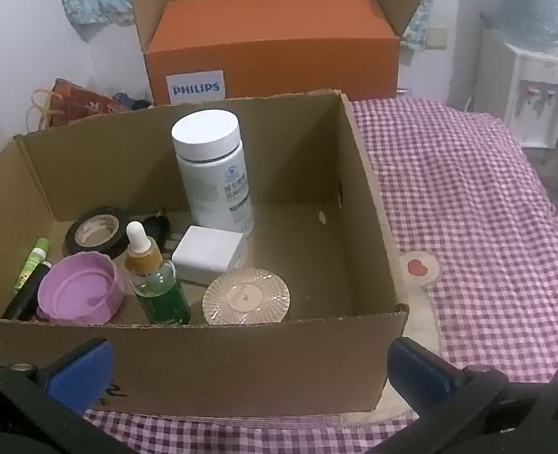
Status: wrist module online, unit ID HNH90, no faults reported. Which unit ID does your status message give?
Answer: The unit ID is HNH90.
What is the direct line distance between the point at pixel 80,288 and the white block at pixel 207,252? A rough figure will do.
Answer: Around 116mm
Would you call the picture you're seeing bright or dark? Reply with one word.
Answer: Bright
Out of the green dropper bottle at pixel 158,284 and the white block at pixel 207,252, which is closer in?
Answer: The green dropper bottle
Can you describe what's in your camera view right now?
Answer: An open cardboard box holding small items such as bottles, a roll of tape and a purple round container sits on a checked cloth, with an orange box behind it.
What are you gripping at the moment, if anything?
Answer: My jaws are on either side of the front of the cardboard box, but I can't tell whether they are touching it.
